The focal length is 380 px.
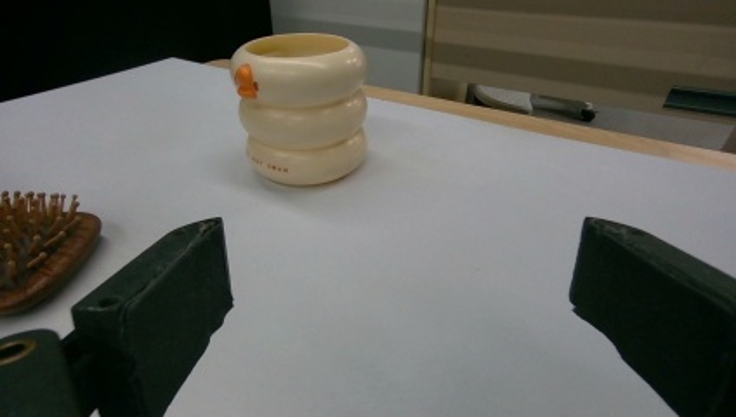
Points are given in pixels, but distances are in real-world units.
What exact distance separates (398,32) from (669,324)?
1.530 m

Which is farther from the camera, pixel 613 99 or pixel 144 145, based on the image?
pixel 613 99

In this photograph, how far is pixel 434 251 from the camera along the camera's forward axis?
0.242 meters

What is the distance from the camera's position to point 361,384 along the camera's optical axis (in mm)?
170

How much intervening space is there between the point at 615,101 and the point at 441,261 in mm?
1318

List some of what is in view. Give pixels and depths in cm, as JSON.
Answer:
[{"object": "hairbrush", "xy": [39, 249], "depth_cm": 21.4}, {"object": "cup", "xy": [301, 108], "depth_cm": 26.5}]

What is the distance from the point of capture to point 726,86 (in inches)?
42.11

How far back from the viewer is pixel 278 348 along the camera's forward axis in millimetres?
185

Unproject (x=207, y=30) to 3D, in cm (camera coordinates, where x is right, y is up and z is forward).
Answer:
(-62.1, 69.2, 145.9)

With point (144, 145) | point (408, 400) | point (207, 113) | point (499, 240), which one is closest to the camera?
point (408, 400)

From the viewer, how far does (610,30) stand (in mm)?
1131

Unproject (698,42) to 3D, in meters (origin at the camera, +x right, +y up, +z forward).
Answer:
(0.925, 0.462, 1.047)

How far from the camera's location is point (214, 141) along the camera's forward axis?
0.374m

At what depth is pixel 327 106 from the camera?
0.271 m

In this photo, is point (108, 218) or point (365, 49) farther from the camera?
point (365, 49)

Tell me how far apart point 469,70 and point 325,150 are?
4.240ft

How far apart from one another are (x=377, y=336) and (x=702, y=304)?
0.145 metres

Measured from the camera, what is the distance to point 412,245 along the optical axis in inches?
9.69
